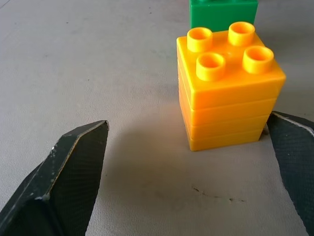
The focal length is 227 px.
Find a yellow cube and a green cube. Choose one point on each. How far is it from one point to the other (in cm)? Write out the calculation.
Yellow cube: at (227, 87), depth ≈ 7.5 cm
Green cube: at (223, 4), depth ≈ 10.9 cm
Difference in the image plane ≈ 4.5 cm
Depth difference = 10.9 - 7.5 = 3.4 cm
Total distance = sqrt(difference in the image plane^2 + depth difference^2) = sqrt(4.5^2 + 3.4^2) = 5.6 cm
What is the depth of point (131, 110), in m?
0.116
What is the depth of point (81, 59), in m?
0.145
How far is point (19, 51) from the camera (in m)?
0.158
